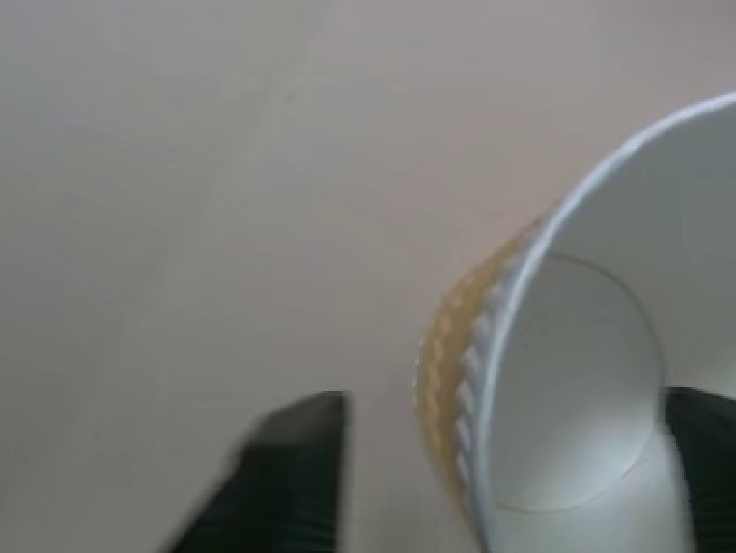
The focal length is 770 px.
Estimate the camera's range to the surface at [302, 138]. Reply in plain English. Close to 6.3 inches.
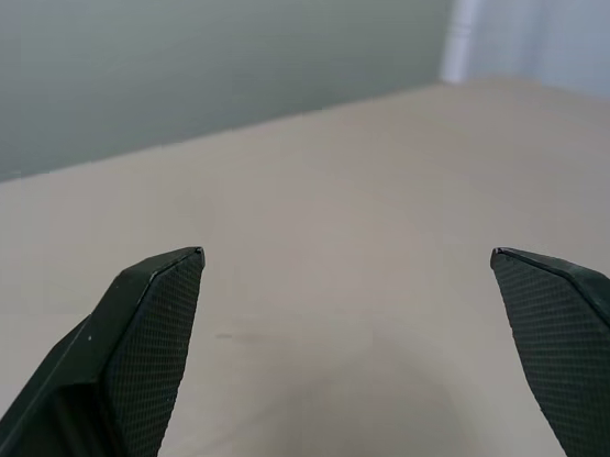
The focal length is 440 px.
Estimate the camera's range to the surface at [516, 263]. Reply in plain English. Close to 3.6 inches.
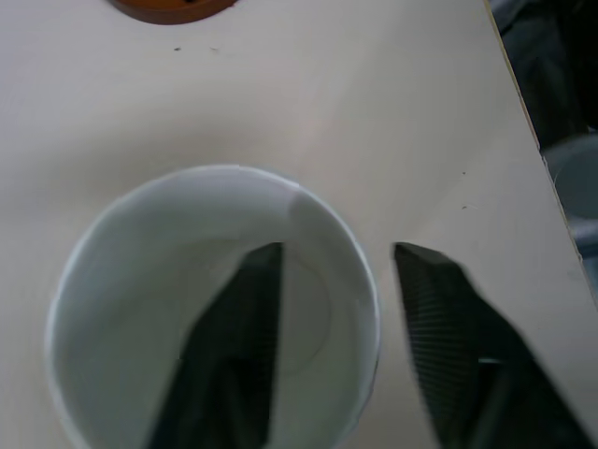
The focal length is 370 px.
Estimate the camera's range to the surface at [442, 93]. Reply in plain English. Close to 7.1 inches.
